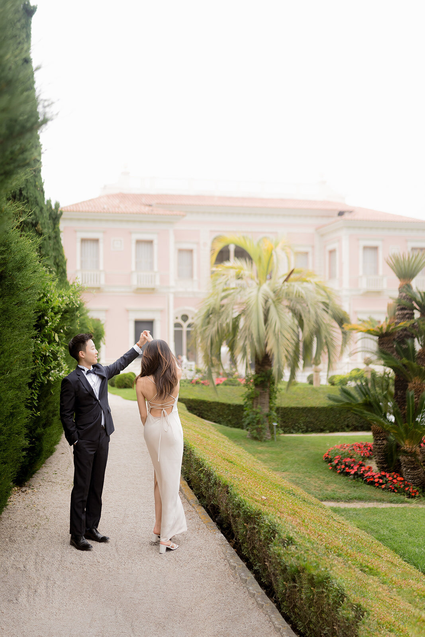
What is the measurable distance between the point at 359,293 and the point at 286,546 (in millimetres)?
27664

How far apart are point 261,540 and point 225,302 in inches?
334

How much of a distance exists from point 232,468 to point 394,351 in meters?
4.95

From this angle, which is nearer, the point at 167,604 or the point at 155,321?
the point at 167,604

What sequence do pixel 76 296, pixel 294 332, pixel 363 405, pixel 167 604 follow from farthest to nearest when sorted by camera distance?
pixel 294 332 → pixel 363 405 → pixel 76 296 → pixel 167 604

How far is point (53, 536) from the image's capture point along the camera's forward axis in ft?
14.5

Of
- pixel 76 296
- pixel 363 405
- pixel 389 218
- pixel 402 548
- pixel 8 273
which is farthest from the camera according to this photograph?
pixel 389 218

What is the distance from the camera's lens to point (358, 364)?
28.3 metres

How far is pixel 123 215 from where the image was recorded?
89.0 ft

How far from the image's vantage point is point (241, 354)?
11695mm

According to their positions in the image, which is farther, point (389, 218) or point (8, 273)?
point (389, 218)

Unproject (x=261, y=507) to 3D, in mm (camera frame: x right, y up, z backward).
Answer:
(378, -1456, -4039)

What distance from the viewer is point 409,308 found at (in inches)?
366

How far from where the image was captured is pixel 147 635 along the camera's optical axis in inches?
118

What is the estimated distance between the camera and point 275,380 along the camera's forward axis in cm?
1194

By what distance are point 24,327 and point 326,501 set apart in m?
5.37

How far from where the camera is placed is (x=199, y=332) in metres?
11.9

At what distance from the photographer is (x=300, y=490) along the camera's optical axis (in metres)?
6.50

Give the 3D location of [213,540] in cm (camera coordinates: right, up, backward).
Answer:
(1, -187, -441)

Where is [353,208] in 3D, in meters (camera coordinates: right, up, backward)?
(8.97, 6.98, -33.28)

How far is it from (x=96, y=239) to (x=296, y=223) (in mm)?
11757

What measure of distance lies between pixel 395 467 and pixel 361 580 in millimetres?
6583

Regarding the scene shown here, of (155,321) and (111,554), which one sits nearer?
(111,554)
